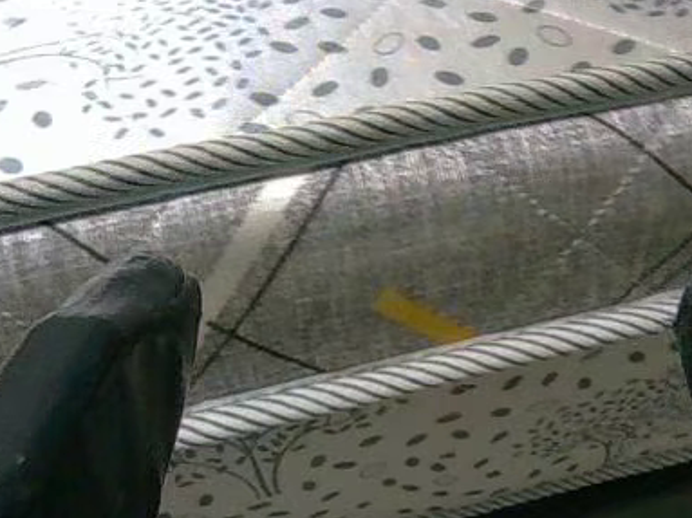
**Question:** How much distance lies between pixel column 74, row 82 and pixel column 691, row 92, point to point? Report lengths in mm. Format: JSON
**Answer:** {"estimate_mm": 165}

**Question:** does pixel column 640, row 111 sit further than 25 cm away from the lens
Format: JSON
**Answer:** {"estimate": false}

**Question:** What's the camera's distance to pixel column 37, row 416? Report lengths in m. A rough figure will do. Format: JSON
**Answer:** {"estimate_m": 0.06}

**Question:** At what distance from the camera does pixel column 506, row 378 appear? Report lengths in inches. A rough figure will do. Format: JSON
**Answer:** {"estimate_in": 8}

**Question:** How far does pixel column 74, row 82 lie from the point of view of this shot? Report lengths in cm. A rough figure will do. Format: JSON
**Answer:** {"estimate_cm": 20}

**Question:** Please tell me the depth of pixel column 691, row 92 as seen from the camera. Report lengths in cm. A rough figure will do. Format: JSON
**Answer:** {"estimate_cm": 19}

